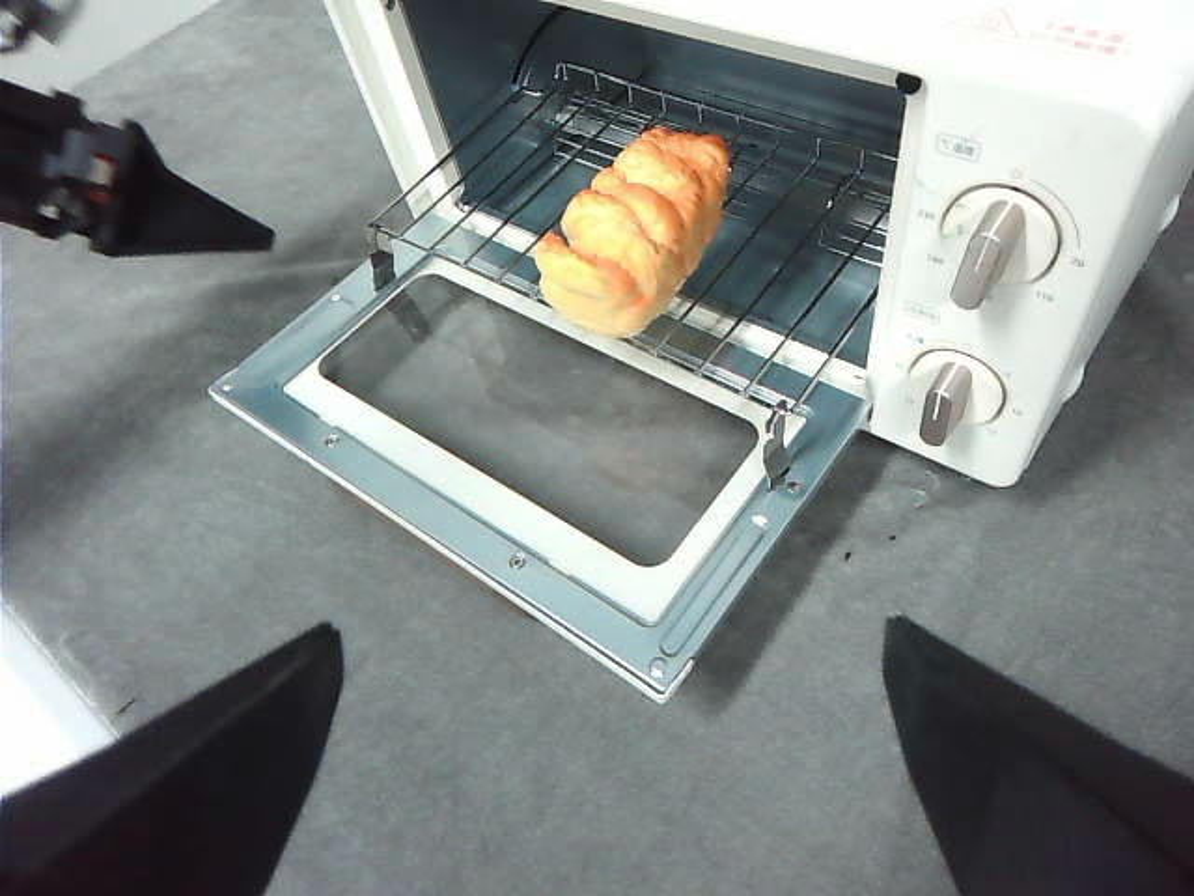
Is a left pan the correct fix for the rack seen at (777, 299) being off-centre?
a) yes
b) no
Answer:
b)
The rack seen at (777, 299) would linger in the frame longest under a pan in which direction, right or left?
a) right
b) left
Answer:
a)
